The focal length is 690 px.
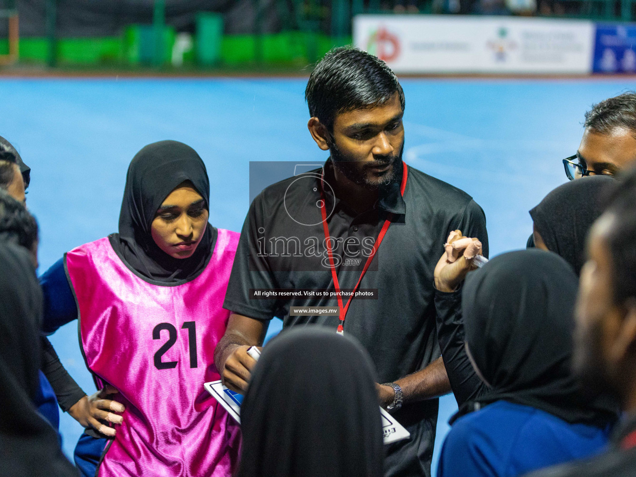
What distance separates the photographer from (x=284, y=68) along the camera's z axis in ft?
57.0

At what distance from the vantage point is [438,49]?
16.6 meters

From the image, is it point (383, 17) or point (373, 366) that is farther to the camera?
point (383, 17)

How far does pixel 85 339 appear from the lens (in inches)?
101

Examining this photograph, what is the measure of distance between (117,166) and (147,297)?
6.56m

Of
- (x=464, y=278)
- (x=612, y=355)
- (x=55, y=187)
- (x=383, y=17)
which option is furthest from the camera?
(x=383, y=17)

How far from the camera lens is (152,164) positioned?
8.90 feet

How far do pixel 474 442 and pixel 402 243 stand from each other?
92 cm

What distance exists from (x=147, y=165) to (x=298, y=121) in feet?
30.6

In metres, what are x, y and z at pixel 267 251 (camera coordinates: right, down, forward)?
(-0.18, 0.05, 2.47)

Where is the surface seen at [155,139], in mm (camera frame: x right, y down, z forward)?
(-2293, -1396, 9767)

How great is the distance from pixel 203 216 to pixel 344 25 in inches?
595

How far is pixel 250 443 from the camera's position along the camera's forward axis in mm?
1414

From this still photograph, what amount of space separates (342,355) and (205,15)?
56.3ft

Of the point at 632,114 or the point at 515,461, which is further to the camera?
the point at 632,114

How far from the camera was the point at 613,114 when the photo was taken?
9.04 feet

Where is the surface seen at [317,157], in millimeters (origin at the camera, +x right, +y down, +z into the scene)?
(-6, -1028, 8820)

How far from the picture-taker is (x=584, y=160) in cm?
279

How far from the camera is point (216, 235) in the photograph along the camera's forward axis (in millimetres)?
2851

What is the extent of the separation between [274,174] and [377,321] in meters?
0.64

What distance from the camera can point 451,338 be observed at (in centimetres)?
227

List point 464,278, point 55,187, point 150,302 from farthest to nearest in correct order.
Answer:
point 55,187 > point 150,302 > point 464,278

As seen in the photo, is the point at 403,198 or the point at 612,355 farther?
the point at 403,198
